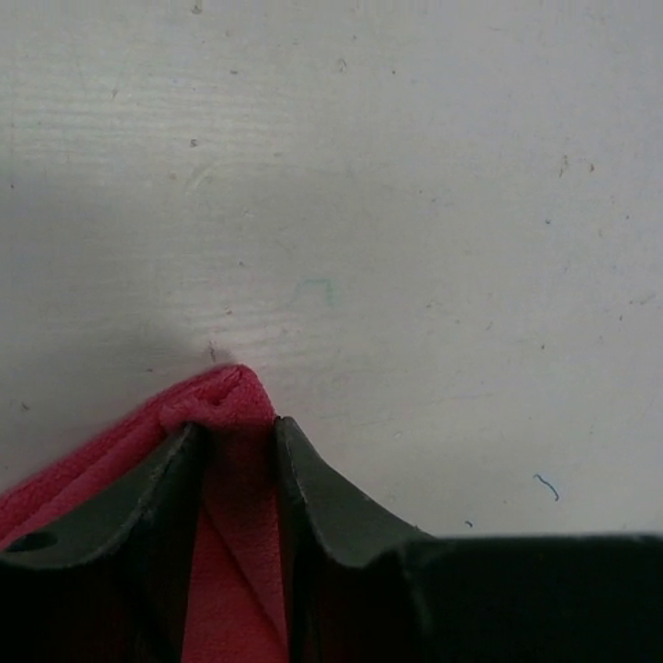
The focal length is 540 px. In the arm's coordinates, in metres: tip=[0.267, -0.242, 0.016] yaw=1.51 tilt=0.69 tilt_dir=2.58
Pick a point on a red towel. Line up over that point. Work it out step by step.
Red towel: at (235, 604)
Going straight down, the gripper lands at: (237, 424)
Error right in the image ≈ 0.000 m
Error up in the image ≈ -0.062 m
Image right, in the arm's axes = (cos(yaw), sin(yaw)) = (cos(1.51), sin(1.51)) = (0.061, 0.998)
Image up, in the arm's axes = (-sin(yaw), cos(yaw)) = (-0.998, 0.061)
Move = error right * image right + error up * image up = 0.000 * (0.061, 0.998) + (-0.062) * (-0.998, 0.061) = (0.062, -0.004) m
Target = tip + move = (0.267, -0.242) + (0.062, -0.004) = (0.329, -0.246) m
Length of the move = sqrt(0.062^2 + (-0.004)^2) = 0.062 m
Lined up before moving (within 0.02 m)? 0.062 >= 0.02, so no
